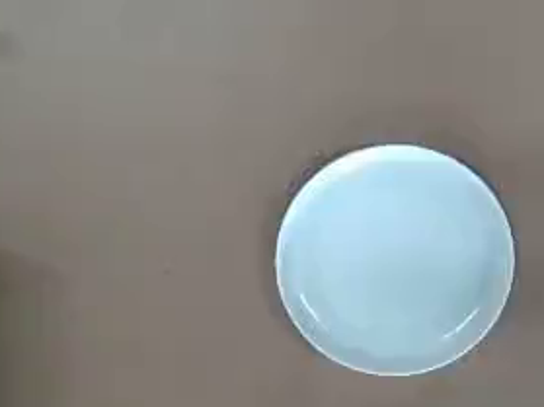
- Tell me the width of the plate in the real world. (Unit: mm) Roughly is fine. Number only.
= 185
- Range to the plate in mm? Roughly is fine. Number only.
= 595
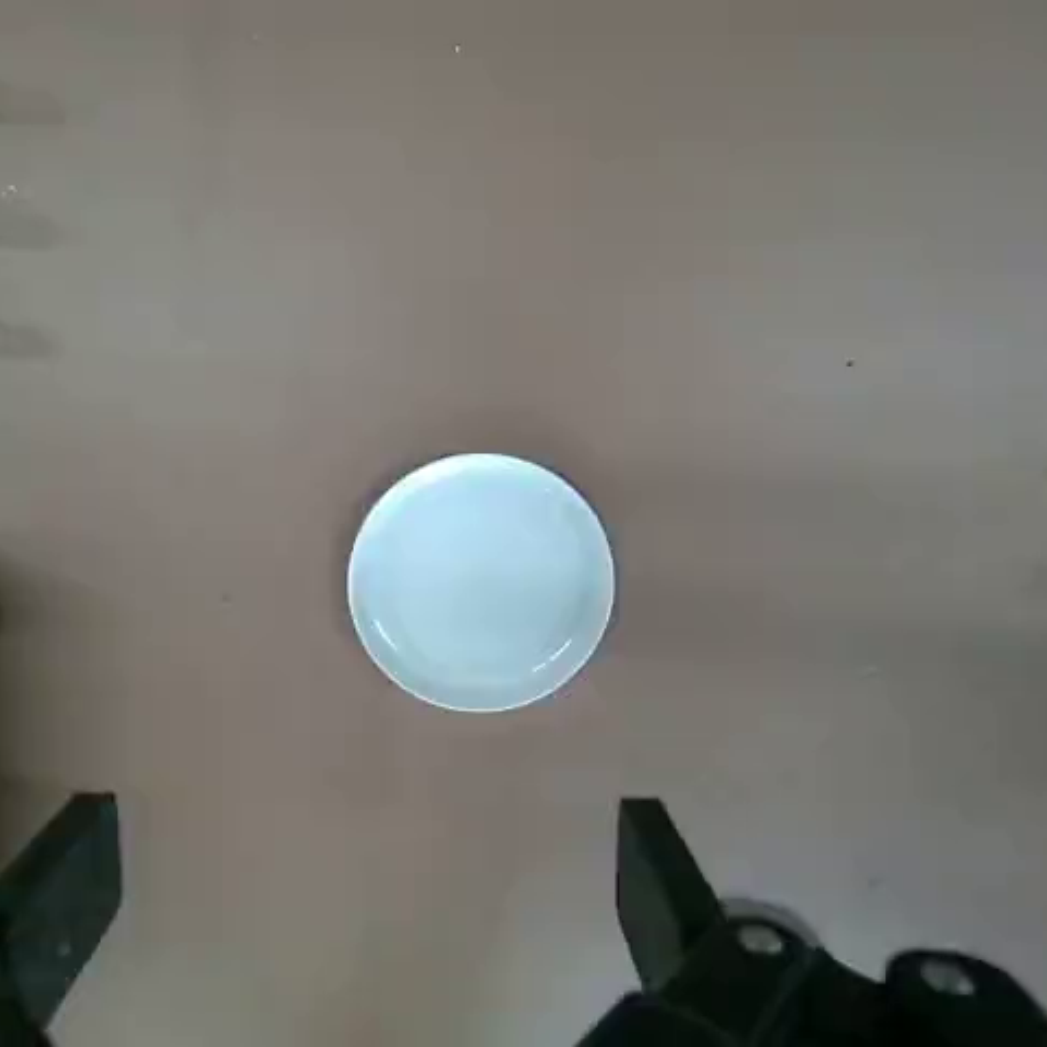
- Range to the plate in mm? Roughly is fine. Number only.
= 597
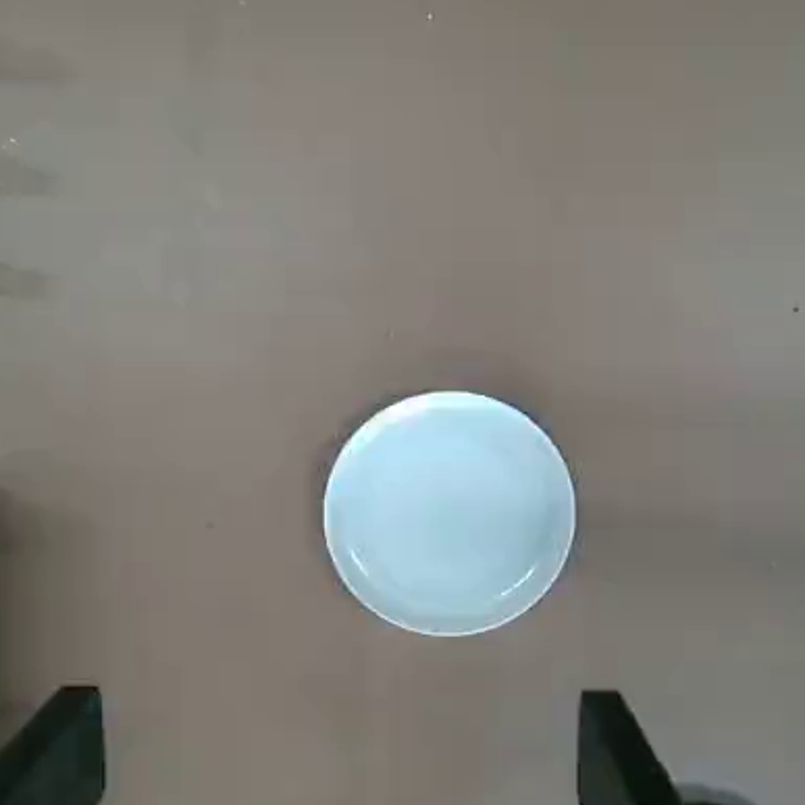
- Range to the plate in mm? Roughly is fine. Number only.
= 600
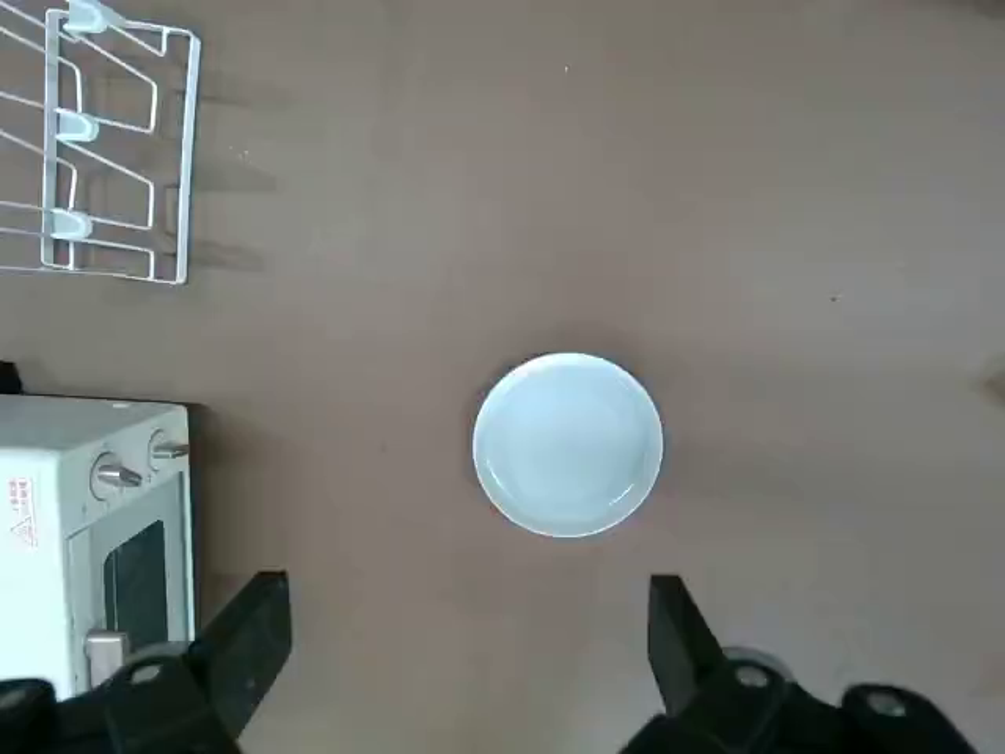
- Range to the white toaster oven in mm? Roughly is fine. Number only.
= 451
